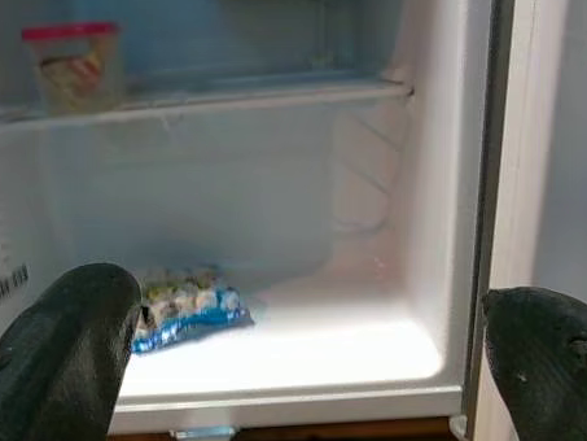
Question: quick check: the point at [188, 263] or the jar seen at [73, 64] closer to cam?
Answer: Comparing the point at [188, 263] and the jar seen at [73, 64], the smaller distance from the camera belongs to the jar seen at [73, 64].

Question: 10 cm: is the point at [555, 145] farther than that from the camera? True or false?
Answer: True.

Question: Tell me the distance between the camera and the point at [218, 278].
Answer: Measured from the camera, the point at [218, 278] is 51.9 cm away.

Question: Estimate the camera's range to the point at [540, 374].
Answer: Judging by eye, the point at [540, 374] is 8.2 cm from the camera.

Question: closer to camera: the point at [524, 118] or the point at [338, 215]?
Answer: Of the point at [524, 118] and the point at [338, 215], the camera is closer to the point at [524, 118].

